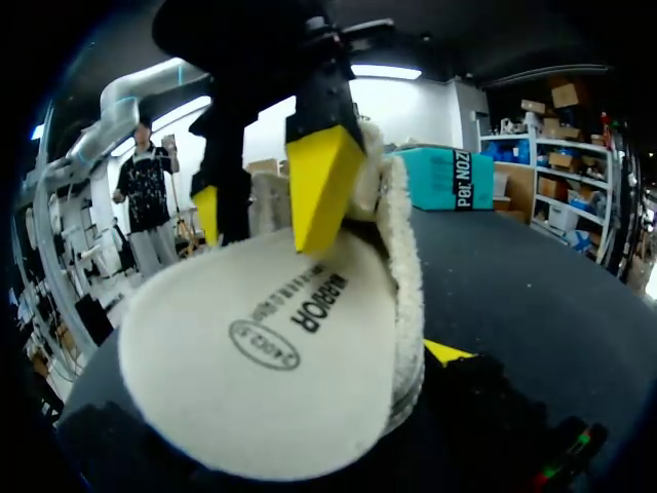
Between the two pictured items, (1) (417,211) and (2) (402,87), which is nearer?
(1) (417,211)

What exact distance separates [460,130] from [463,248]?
4.128m

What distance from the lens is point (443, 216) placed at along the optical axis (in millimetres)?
414

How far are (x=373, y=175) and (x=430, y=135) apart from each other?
398.2 cm

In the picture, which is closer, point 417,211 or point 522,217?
point 417,211

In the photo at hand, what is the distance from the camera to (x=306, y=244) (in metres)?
0.068

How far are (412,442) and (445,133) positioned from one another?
167.28 inches

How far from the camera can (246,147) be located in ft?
9.289

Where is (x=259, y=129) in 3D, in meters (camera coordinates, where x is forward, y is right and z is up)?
(2.753, -1.312, 2.103)

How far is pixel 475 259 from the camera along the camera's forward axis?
216 millimetres

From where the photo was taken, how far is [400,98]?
9.156 feet

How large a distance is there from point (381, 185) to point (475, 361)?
0.321 ft

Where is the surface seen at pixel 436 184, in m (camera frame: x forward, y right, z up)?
(0.426, 0.212, 0.175)

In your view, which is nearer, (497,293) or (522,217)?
(497,293)

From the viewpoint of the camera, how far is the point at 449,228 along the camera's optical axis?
1.084ft

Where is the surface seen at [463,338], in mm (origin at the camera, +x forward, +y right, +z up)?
(116, 78, -48)

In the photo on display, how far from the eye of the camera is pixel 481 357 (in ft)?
0.214

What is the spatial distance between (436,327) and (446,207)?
0.405 meters

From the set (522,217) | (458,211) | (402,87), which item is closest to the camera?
(458,211)

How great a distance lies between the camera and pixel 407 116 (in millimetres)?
2926

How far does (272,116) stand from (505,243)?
3601 millimetres

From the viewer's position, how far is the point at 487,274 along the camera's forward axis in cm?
18.2

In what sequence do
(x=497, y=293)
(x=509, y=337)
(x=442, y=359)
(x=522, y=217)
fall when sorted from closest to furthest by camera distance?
1. (x=442, y=359)
2. (x=509, y=337)
3. (x=497, y=293)
4. (x=522, y=217)
